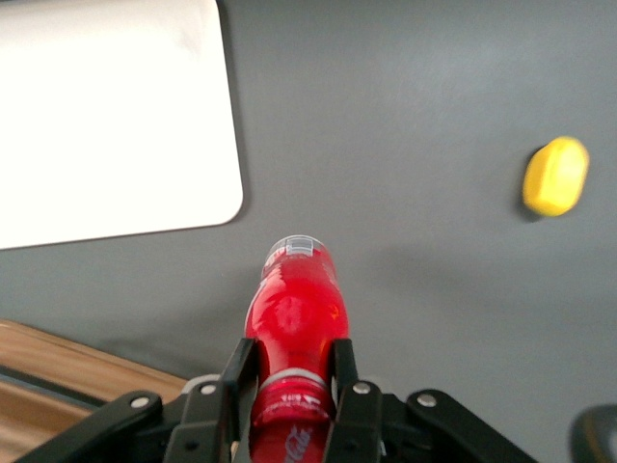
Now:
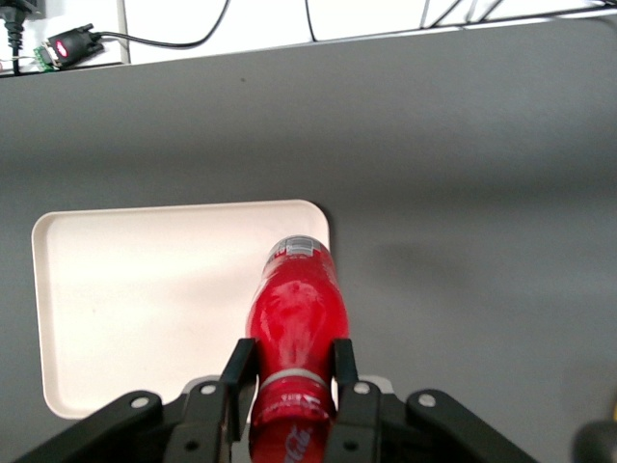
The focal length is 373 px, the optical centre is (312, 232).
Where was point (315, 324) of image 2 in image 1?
moved
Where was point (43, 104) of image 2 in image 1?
out of view
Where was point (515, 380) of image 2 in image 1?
[414, 159]
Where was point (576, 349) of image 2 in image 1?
[470, 122]
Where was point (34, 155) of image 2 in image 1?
out of view
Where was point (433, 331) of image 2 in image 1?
[330, 116]
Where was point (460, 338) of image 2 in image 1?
[357, 121]
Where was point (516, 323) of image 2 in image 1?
[411, 101]
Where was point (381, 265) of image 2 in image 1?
[273, 53]
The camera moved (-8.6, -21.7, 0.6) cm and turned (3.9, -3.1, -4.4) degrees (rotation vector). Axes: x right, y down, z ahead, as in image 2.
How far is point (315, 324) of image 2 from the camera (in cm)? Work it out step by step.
In image 1: it moved, so can't triangulate
Depth ≈ 15.1 cm
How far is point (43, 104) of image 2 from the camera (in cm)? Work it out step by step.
In image 1: out of view, so can't triangulate
Depth ≈ 45.7 cm
